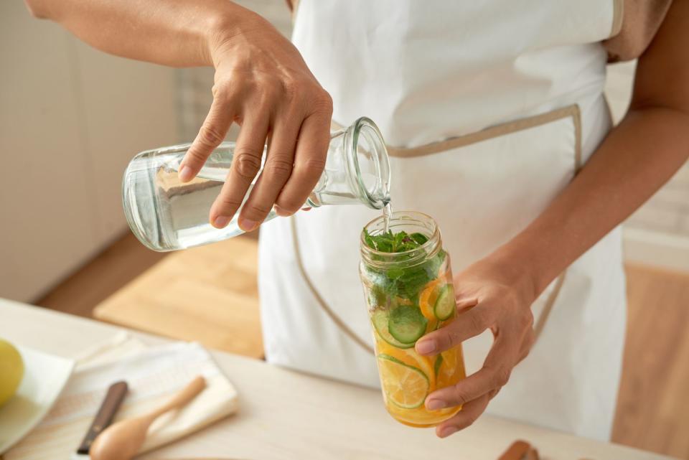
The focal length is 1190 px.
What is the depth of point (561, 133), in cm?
106.9
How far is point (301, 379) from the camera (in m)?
1.153
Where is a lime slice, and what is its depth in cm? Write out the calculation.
Position in the image: (402, 382)
Edges: (377, 357), (423, 403)
Size in pixels = √((423 − 377)² + (403 − 357)²) = 65 px
Physical size ≈ 4.8 cm
Distance = focal length × physical size / size in pixels = 1190 × 4.8 / 65 = 87.9 cm
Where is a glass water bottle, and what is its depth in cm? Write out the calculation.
Position in the image: (193, 199)
Edges: (124, 208), (387, 163)
Size in pixels = √((387 − 124)² + (208 − 163)²) = 267 px
Physical size ≈ 19.9 cm
Distance = focal length × physical size / size in pixels = 1190 × 19.9 / 267 = 88.7 cm
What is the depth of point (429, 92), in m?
1.037
